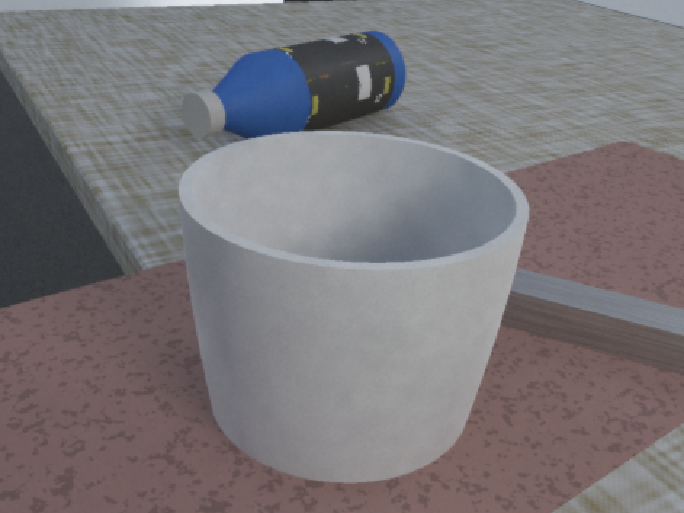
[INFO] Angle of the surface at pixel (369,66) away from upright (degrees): 30
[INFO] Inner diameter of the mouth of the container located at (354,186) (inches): 4.5
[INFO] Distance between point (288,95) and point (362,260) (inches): 9.1
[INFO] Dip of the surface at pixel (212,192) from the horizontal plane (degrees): 88
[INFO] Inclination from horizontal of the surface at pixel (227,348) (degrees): 85
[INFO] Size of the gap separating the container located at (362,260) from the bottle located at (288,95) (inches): 7.9
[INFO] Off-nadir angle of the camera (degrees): 63
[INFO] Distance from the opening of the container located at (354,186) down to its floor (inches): 3.5
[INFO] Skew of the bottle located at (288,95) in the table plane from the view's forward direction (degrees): 39
